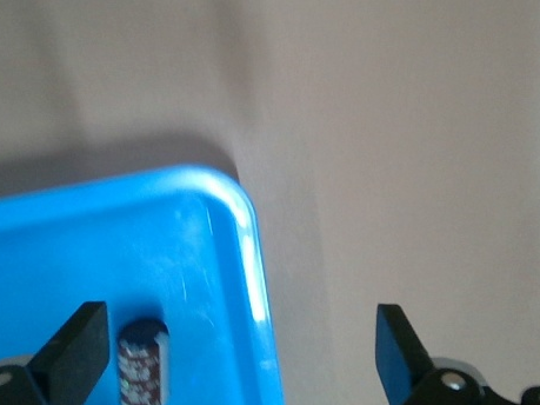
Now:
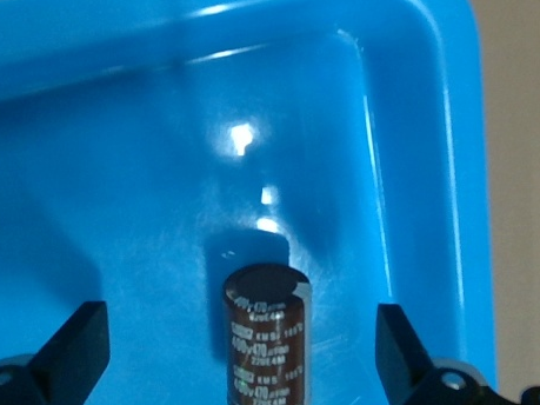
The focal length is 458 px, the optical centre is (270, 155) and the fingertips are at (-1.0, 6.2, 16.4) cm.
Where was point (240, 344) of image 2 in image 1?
[123, 367]
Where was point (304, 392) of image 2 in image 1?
[160, 396]
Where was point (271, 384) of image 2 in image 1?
[139, 391]
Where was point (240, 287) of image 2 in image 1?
[126, 334]
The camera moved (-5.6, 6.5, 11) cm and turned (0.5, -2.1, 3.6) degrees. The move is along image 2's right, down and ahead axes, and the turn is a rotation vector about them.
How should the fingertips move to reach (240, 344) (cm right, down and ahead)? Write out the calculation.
In image 1: (123, 367)
Lens distortion: small
With the camera's turn undone = (123, 367) rotated by (-0.5, 2.1, -3.6) degrees = (154, 378)
Shift in x = 154 - 240 = -86 px
Pixels from centre = 154 - 270 = -116 px
Depth = (focal length × move right - pixels from centre × move ahead) / shift = (458 × (-5.6) - (-116) × 11) / (-86) = (-2564.8 - (-1276)) / (-86) = -1288.8 / (-86) = 15.0 cm
Right of the camera = (x - centre x) × depth / focal length = (240 - 270) × 15.0 / 458 = -1.0 cm
Down from the camera = (y - centre y) × depth / focal length = (344 - 155) × 15.0 / 458 = 6.2 cm
From the fingertips = (right, down, depth) - fingertips = (-1.0, 6.2, 15.0) - (-1.0, 6.2, 16.4) = (0.0, 0.0, -1.4) cm
If I closed now, would that point be between the fingertips? yes
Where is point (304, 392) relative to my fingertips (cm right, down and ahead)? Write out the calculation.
In image 1: (160, 396)
Lens distortion: small
With the camera's turn undone = (160, 396) rotated by (-0.5, 2.1, -3.6) degrees = (192, 405)
Shift in x = 192 - 304 = -112 px
Pixels from centre = 192 - 270 = -78 px
Depth = (focal length × move right - pixels from centre × move ahead) / shift = (458 × (-5.6) - (-78) × 11) / (-112) = (-2564.8 - (-858)) / (-112) = -1706.8 / (-112) = 15.2 cm
Right of the camera = (x - centre x) × depth / focal length = (304 - 270) × 15.2 / 458 = 1.1 cm
Down from the camera = (y - centre y) × depth / focal length = (392 - 155) × 15.2 / 458 = 7.9 cm
From the fingertips = (right, down, depth) - fingertips = (1.1, 7.9, 15.2) - (-1.0, 6.2, 16.4) = (2.1, 1.7, -1.2) cm
If I closed now, would that point be between the fingertips? maybe
